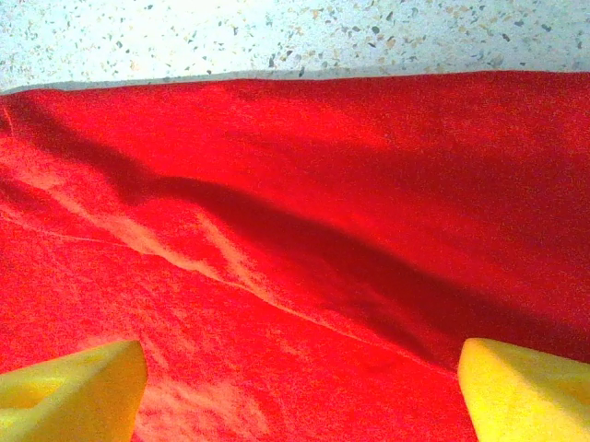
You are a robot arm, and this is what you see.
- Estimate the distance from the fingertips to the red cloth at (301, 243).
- I estimate 6.8 cm.
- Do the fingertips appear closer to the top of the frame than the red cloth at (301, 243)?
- No.
